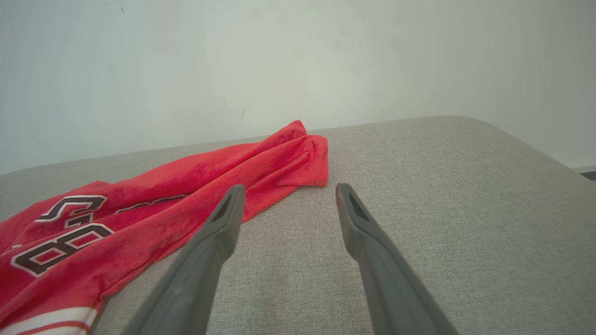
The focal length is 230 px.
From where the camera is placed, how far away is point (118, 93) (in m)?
0.522

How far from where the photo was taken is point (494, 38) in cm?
45.7

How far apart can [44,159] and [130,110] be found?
0.339 meters

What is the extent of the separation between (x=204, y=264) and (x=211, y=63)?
0.536 metres

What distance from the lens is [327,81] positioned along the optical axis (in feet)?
1.674

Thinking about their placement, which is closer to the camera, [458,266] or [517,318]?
[517,318]

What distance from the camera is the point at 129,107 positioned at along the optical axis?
54.1 cm

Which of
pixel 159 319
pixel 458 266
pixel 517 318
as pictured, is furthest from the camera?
pixel 458 266

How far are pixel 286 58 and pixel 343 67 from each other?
0.126 m

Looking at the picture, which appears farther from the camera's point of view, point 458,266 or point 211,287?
point 458,266

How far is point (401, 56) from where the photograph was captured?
481 mm

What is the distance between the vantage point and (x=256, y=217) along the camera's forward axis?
0.229m

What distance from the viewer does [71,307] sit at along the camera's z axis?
157 millimetres

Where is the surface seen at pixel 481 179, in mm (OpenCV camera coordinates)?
(200, -6, 245)

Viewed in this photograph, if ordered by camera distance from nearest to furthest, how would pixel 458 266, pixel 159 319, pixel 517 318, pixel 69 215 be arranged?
pixel 159 319, pixel 517 318, pixel 458 266, pixel 69 215

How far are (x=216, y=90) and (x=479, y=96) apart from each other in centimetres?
61.5

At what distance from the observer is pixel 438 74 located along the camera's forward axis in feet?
1.636

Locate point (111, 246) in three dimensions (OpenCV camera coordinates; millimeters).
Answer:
(-150, 50, 177)

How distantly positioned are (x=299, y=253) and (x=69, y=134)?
2.441ft

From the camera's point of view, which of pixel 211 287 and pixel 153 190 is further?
pixel 153 190

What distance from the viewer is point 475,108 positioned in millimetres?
535

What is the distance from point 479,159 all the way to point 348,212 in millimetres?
277

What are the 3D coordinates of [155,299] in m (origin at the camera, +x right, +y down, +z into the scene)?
(-0.037, 0.030, 0.058)
